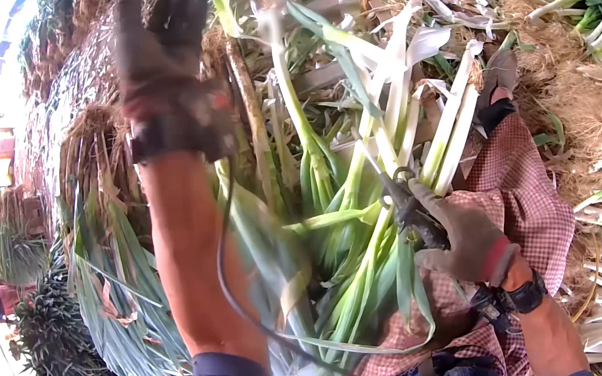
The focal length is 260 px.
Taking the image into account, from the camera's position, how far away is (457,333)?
319mm

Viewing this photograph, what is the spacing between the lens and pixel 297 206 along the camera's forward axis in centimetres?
51.7

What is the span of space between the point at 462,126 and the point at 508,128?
0.809 feet

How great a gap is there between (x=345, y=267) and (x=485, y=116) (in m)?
0.560

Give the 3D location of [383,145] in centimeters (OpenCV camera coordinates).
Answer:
(13.5, -7.2, 41.6)

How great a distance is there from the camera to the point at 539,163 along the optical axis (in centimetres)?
39.1

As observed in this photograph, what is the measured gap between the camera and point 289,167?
52.4 cm

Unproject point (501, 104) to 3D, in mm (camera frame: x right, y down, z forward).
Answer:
(518, -241, 521)

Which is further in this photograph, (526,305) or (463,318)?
(463,318)

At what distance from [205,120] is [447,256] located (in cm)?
28.5

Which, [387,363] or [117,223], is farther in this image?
[117,223]

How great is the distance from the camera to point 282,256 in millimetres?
459

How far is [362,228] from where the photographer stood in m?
0.438

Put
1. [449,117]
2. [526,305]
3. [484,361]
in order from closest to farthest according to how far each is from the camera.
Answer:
[526,305]
[484,361]
[449,117]

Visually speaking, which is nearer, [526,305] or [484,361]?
[526,305]

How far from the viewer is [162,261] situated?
0.190 metres

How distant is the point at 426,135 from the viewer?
0.428 metres

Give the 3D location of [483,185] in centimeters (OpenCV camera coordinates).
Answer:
(44.4, -1.9, 53.4)

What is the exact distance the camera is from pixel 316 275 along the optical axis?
49.8 cm

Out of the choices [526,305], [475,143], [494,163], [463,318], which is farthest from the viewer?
[475,143]

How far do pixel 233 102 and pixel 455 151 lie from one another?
1.456ft

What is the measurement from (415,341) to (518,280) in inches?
7.58

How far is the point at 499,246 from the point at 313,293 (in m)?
0.366
